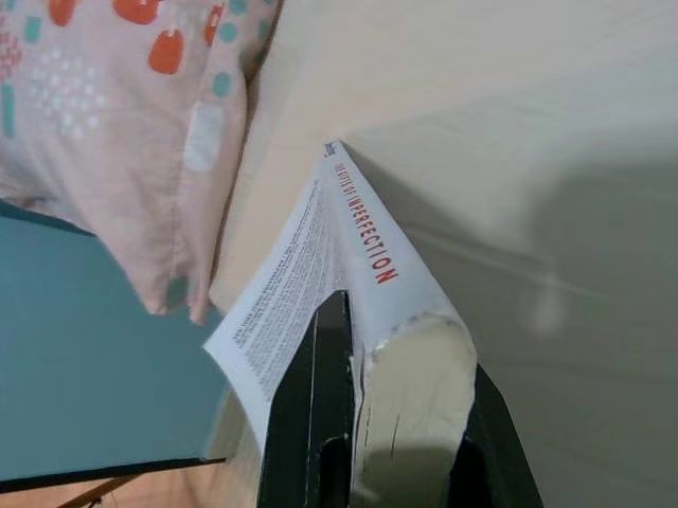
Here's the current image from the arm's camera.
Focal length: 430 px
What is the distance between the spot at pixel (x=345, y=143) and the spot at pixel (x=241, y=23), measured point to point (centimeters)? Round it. They're about 15 cm apart.
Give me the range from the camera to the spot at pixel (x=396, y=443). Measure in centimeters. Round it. I'd say 6 cm.
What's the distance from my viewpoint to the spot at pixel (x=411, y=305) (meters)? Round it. Around 0.06 m.
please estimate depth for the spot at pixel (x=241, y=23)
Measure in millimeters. Looks like 319 mm.
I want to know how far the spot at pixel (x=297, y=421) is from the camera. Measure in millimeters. Estimated at 65 mm.
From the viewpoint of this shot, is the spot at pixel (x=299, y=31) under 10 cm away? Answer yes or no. no
